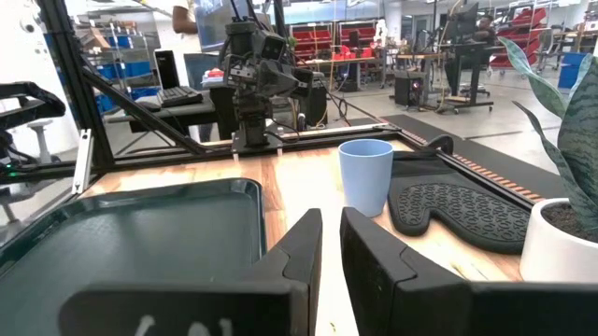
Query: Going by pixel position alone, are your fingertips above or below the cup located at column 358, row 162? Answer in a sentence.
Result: The fingertips appear below the cup located at column 358, row 162 in the picture.
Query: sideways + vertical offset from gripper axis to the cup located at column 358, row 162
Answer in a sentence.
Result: Move the gripper 6.5 centimeters to the right and 8.1 centimeters down.
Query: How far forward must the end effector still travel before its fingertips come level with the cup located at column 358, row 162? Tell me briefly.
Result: Close to 30.1 centimeters.
